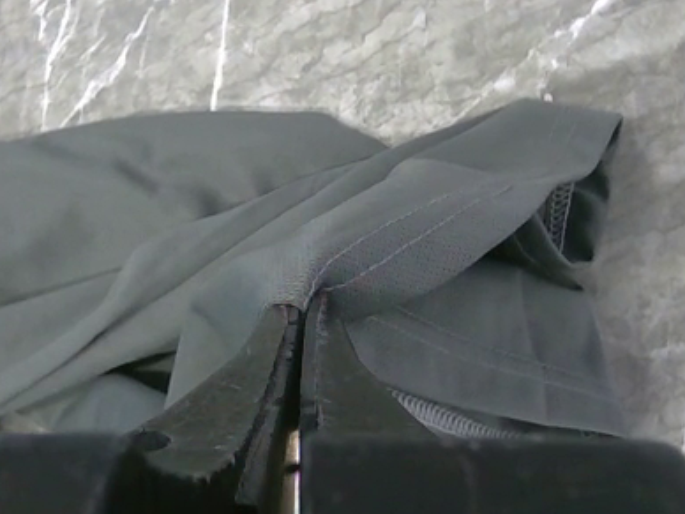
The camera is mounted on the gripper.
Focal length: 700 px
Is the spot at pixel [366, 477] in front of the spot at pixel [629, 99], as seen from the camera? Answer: Yes
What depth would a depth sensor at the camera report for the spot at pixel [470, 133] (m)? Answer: 0.269 m
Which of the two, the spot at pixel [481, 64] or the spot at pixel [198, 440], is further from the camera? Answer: The spot at pixel [481, 64]
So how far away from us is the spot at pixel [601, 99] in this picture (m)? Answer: 0.272 m
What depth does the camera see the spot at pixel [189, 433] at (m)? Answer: 0.079 m
